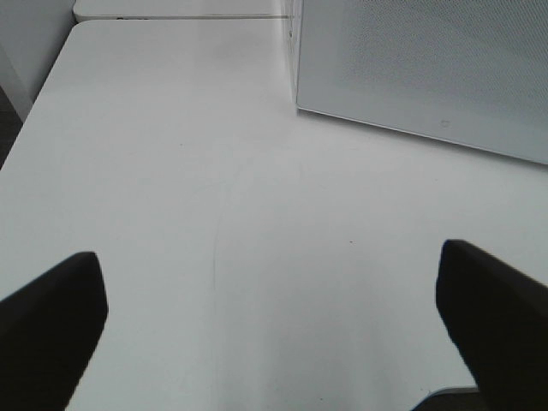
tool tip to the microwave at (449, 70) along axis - 13.6 in
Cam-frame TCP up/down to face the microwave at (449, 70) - up
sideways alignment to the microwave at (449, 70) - 7.3 in right
